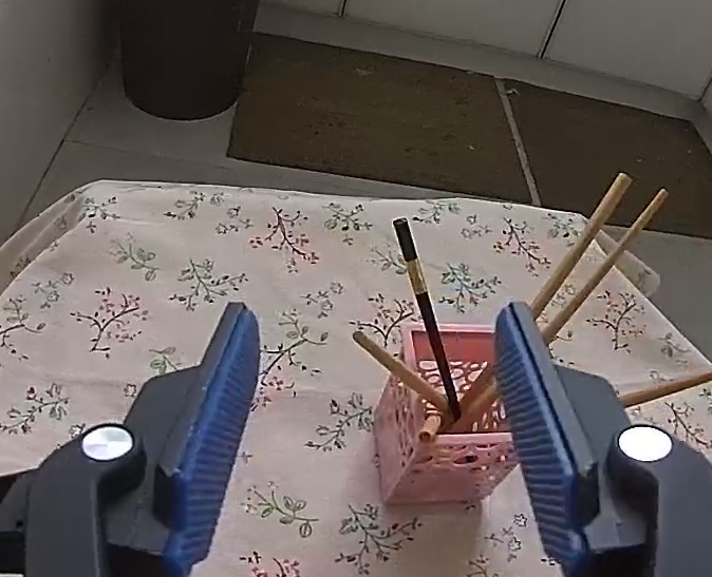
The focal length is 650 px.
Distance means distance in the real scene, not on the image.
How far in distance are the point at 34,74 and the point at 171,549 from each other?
0.822m

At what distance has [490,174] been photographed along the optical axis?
1061mm

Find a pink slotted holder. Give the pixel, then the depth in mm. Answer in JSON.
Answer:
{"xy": [444, 445], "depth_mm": 330}

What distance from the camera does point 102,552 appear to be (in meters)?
0.069

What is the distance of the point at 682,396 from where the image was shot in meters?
0.494

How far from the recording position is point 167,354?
1.422ft

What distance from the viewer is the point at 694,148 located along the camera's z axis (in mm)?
1260

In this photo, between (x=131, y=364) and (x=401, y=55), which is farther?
(x=401, y=55)

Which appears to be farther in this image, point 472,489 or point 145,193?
point 145,193

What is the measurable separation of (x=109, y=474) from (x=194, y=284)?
0.402m

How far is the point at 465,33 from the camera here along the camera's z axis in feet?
3.815

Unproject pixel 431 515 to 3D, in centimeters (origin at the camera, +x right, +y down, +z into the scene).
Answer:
(4.6, 14.7, 39.8)

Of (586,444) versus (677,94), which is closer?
(586,444)

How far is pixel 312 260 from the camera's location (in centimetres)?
50.3

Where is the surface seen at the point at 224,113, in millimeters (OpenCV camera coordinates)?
(-217, -282, 1024)

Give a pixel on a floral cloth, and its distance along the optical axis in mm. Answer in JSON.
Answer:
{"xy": [129, 314], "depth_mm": 445}

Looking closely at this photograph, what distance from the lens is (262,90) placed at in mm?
1078

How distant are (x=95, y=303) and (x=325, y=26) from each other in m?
0.891

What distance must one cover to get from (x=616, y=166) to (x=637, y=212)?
0.127m
